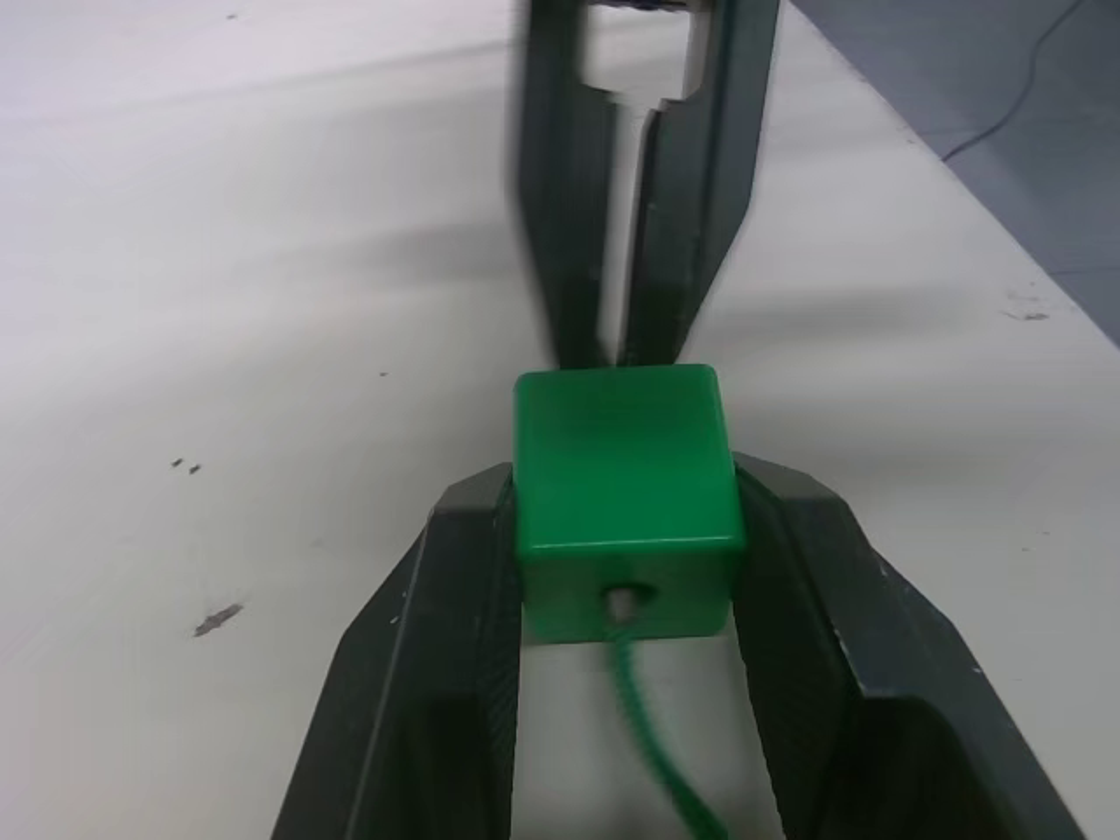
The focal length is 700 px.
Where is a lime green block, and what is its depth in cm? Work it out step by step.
Location: (623, 468)
Edges: (516, 508), (736, 497)
Size in the image = sqrt((736 - 516)^2 + (508 - 497)^2) = 220 px
Physical size: about 2.6 cm
Distance from the camera = focal length * physical size / size in the image = 700 * 2.6 / 220 = 8.3 cm
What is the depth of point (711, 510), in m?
0.081
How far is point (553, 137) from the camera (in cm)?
9.3
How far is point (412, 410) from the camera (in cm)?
13.4
